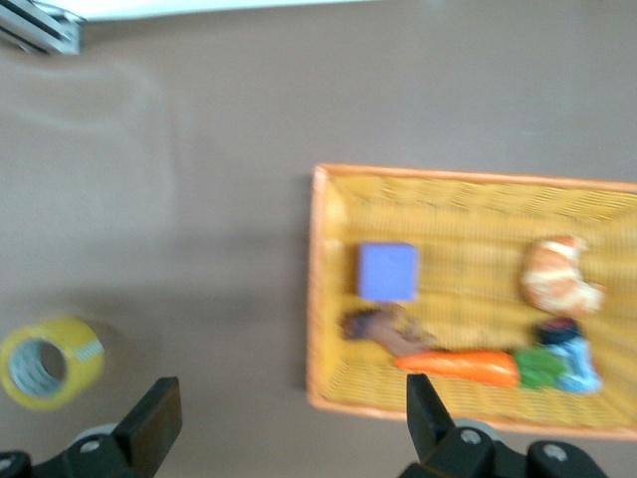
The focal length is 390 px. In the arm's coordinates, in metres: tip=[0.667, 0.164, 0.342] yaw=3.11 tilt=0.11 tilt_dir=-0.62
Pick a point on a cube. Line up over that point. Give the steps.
Cube: pixel (388, 264)
Going straight down, the gripper lands at: (333, 276)
Offset right in the image ≈ 0.063 m
Offset up in the image ≈ 0.018 m
Image right, in the arm's axes = (cos(yaw), sin(yaw)) = (cos(3.11), sin(3.11)) = (-1.000, 0.032)
Image up, in the arm's axes = (-sin(yaw), cos(yaw)) = (-0.032, -1.000)
Move = offset right × image right + offset up × image up = 0.063 × (-1.000, 0.032) + 0.018 × (-0.032, -1.000) = (-0.064, -0.016) m
Target = tip + move = (0.667, 0.164) + (-0.064, -0.016) = (0.603, 0.148) m
Distance to move = √((-0.064)² + (-0.016)²) = 0.066 m
Lined up to begin with (within 0.02 m)? 0.066 ≥ 0.02, so no
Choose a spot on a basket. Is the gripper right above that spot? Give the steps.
Basket: pixel (472, 224)
Going straight down, the gripper lands at: (333, 276)
Offset right in the image ≈ 0.173 m
Offset up in the image ≈ 0.060 m
Image right, in the arm's axes = (cos(yaw), sin(yaw)) = (cos(3.11), sin(3.11)) = (-1.000, 0.032)
Image up, in the arm's axes = (-sin(yaw), cos(yaw)) = (-0.032, -1.000)
Move = offset right × image right + offset up × image up = 0.173 × (-1.000, 0.032) + 0.060 × (-0.032, -1.000) = (-0.175, -0.054) m
Target = tip + move = (0.667, 0.164) + (-0.175, -0.054) = (0.492, 0.110) m
Distance to move = √((-0.175)² + (-0.054)²) = 0.183 m
Lined up (within 0.02 m)? 0.183 ≥ 0.02, so no
